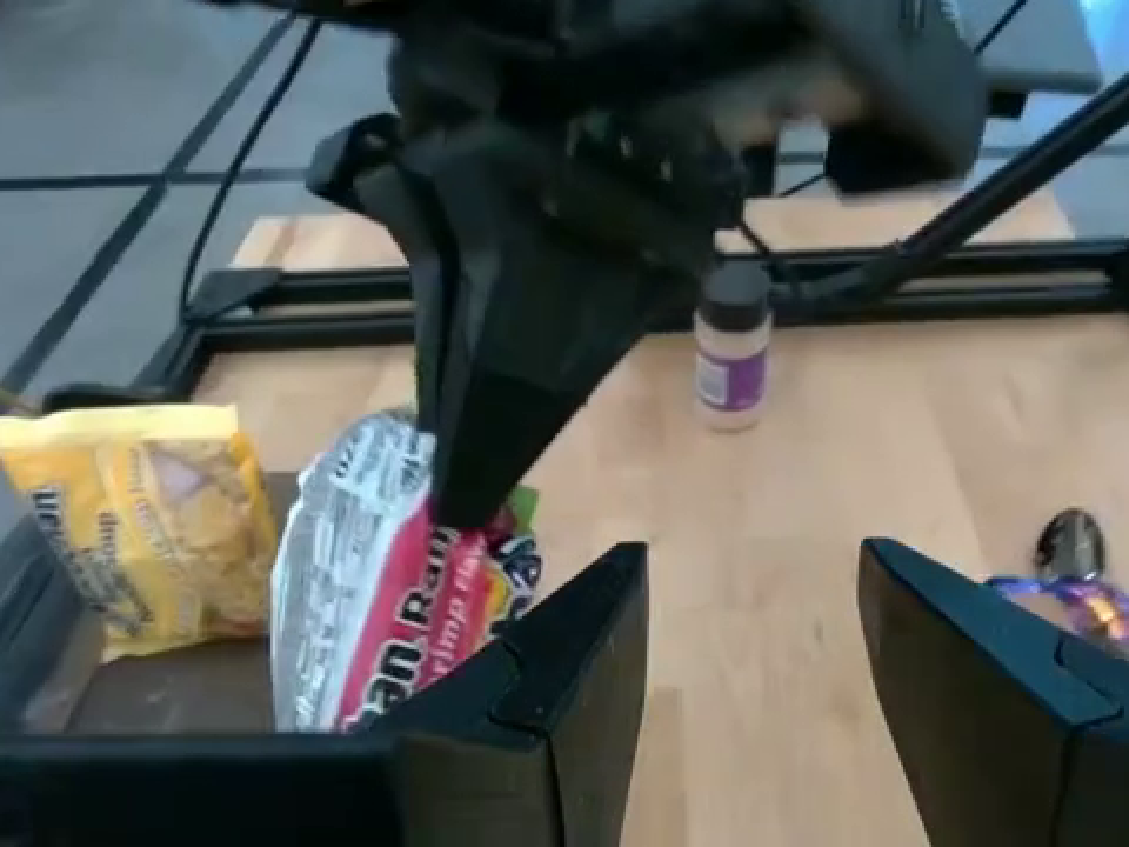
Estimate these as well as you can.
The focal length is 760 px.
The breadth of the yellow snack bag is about ten centimetres.
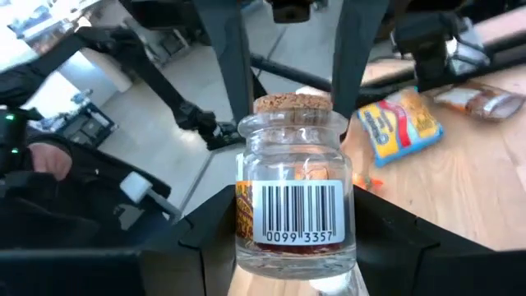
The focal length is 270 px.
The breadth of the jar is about four centimetres.
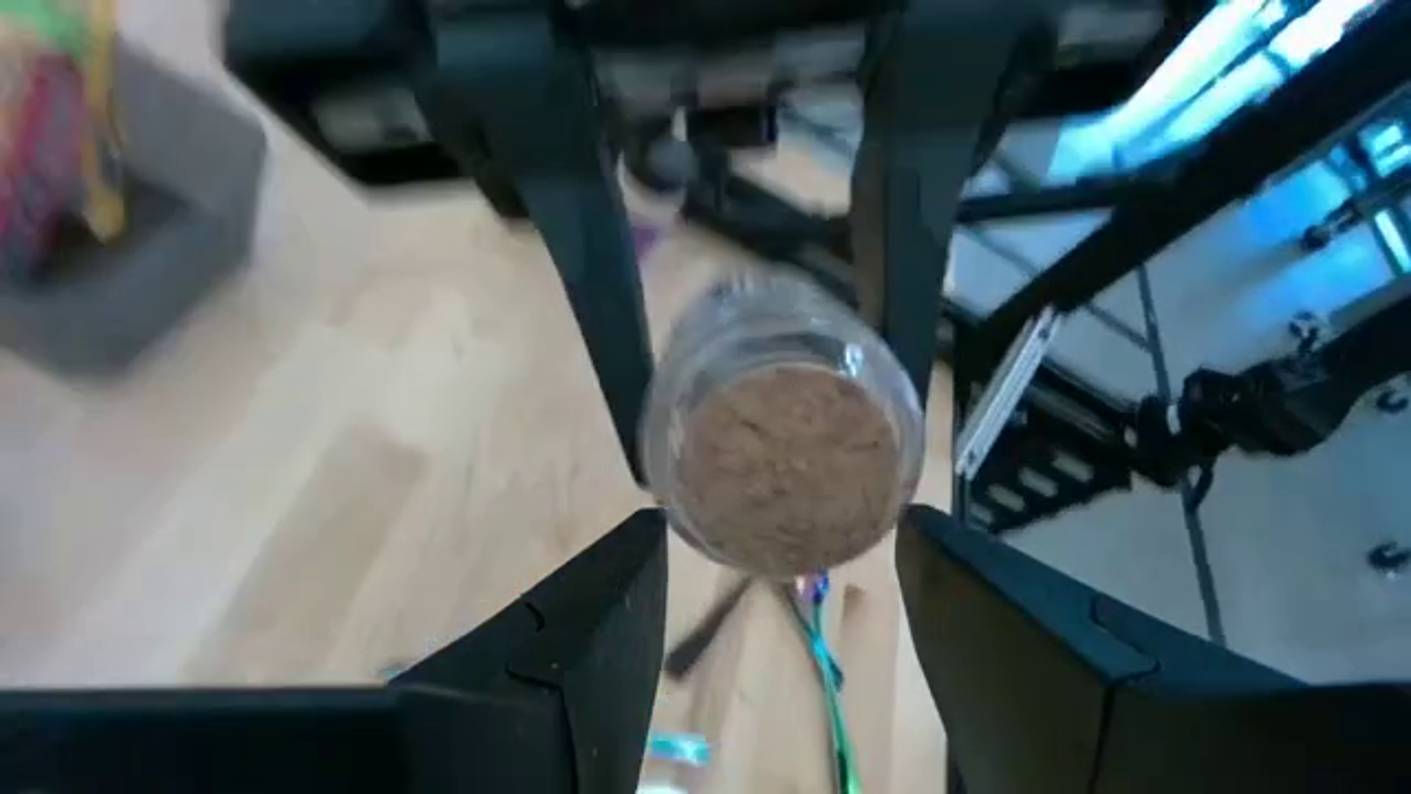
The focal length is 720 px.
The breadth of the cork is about three centimetres.
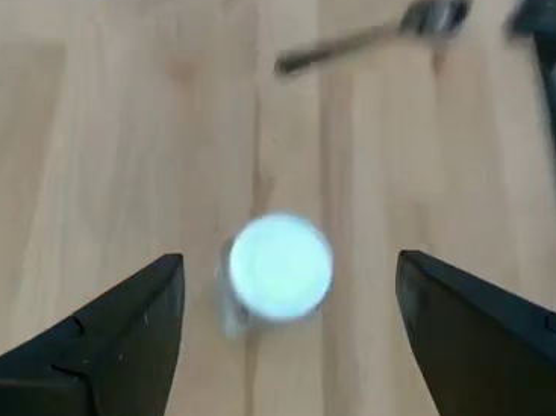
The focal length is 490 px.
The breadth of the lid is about four centimetres.
